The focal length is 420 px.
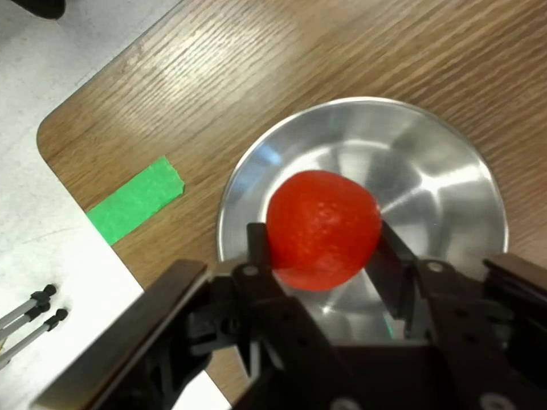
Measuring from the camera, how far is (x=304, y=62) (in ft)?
0.726

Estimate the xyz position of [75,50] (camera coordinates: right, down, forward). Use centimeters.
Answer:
(-43.8, -34.3, 90.3)

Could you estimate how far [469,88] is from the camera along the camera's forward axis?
0.218 m

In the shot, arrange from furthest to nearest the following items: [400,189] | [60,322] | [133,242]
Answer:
1. [60,322]
2. [133,242]
3. [400,189]

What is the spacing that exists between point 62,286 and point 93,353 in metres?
1.062

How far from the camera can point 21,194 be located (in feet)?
3.194

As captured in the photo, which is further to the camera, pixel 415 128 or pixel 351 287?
pixel 351 287

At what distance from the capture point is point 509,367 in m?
0.082

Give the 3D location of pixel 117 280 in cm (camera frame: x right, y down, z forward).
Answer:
(-38.3, 18.5, 100.2)

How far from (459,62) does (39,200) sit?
1004 millimetres

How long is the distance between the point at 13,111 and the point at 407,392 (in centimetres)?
108.7

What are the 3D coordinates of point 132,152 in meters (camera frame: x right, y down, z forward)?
(-0.081, -0.030, 0.235)

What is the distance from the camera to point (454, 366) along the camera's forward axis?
83 millimetres

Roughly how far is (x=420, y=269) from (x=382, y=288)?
1.18 inches

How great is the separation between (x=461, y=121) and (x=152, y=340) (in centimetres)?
19.3

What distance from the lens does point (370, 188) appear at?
0.730 ft

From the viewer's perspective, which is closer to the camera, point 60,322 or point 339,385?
point 339,385

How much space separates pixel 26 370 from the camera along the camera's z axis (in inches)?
42.22

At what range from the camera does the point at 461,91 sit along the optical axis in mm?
219

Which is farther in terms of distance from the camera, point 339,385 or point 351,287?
point 351,287

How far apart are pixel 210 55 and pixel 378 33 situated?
3.44 inches

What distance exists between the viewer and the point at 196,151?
23.2 cm

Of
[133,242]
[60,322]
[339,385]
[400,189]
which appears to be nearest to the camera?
[339,385]
